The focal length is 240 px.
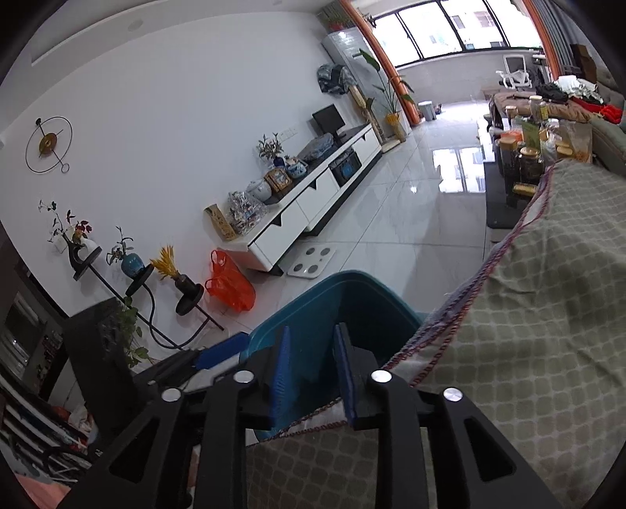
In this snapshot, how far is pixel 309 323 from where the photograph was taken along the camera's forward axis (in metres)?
0.33

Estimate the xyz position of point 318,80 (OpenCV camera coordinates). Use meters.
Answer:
(0.120, -2.221, 2.172)

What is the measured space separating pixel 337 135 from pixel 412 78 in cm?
255.0

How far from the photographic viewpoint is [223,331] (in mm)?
1500

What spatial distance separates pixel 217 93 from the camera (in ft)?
4.74

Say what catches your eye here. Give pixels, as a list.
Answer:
- green patterned cloth (547, 298)

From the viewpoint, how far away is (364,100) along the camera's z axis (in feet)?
7.82

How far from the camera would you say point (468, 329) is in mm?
108

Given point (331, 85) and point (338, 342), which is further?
point (331, 85)

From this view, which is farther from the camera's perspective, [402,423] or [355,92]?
[355,92]

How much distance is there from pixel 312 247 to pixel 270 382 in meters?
1.67

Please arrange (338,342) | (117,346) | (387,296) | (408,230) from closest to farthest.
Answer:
(338,342) < (117,346) < (387,296) < (408,230)

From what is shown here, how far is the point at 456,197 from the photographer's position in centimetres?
133.2

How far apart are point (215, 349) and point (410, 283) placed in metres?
1.05

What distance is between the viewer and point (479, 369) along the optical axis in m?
0.10

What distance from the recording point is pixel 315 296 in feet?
1.04

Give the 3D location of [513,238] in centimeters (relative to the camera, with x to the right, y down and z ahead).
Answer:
(15.0, -2.3, 12.8)

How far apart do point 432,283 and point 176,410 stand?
1.14 meters
